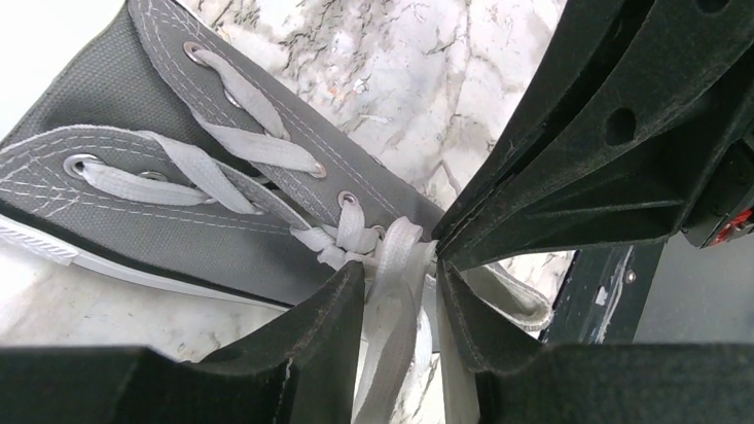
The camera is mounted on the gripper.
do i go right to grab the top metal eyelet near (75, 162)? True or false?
false
